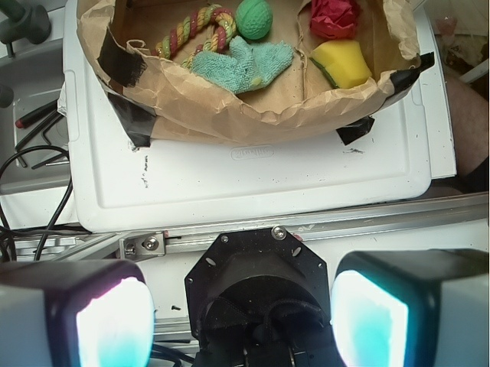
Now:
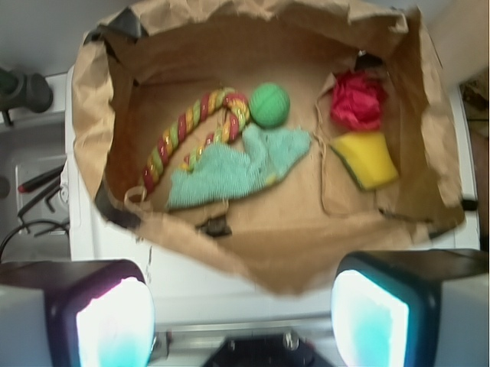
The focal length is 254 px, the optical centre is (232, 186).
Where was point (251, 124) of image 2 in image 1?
[237, 36]
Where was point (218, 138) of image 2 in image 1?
[207, 48]
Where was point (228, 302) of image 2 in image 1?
[219, 203]
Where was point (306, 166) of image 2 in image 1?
[289, 78]
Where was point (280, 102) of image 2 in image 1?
[264, 11]
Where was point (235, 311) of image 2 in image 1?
[225, 211]
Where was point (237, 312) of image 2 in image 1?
[227, 212]
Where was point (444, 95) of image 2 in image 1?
out of view
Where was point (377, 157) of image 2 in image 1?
[350, 58]
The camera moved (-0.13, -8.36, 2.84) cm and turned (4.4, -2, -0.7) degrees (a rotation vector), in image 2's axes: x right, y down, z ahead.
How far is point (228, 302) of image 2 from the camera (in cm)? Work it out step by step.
Match in image 1: (219, 203)
Lens distortion: small
Corrected for the turn = (219, 203) rotated by (-4.4, 2, 0.7) degrees = (227, 223)
Disparity in y = 223 - 302 = -79 px
Pixels from centre = 223 - 186 = 37 px
Depth = (focal length * move down - pixels from centre * move ahead) / disparity = (254 * (-8.36) - 37 * 2.84) / (-79) = (-2123.44 - 105.08) / (-79) = -2228.52 / (-79) = 28.2 cm
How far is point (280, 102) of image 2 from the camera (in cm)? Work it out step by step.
Match in image 1: (264, 11)
Lens distortion: too large to triangulate
Depth by eye ≈ 24.6 cm
